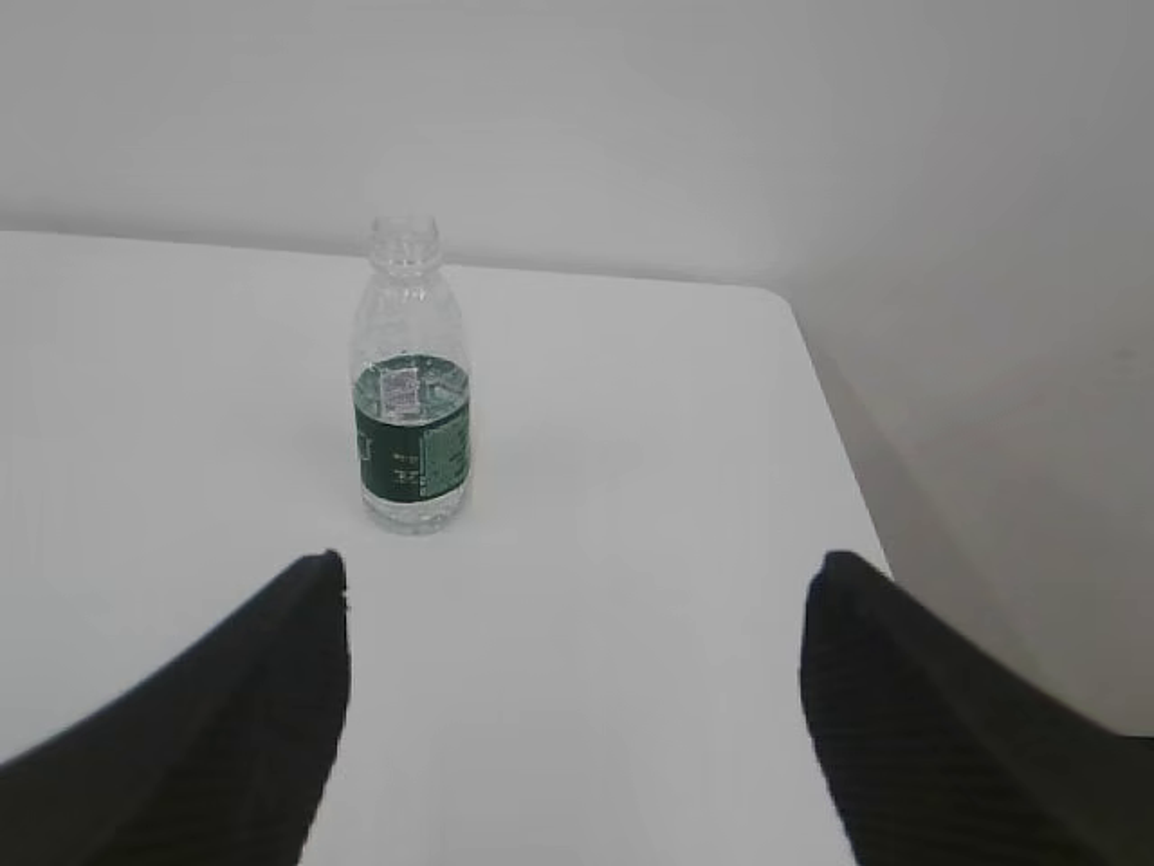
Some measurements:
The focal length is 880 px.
[request] How wide is the bottle at (406, 352) from the gripper's point of view?
[reply] 58 millimeters.
[request] How far is the bottle at (406, 352) from the green label at (410, 464)?
[reply] 62 millimeters.
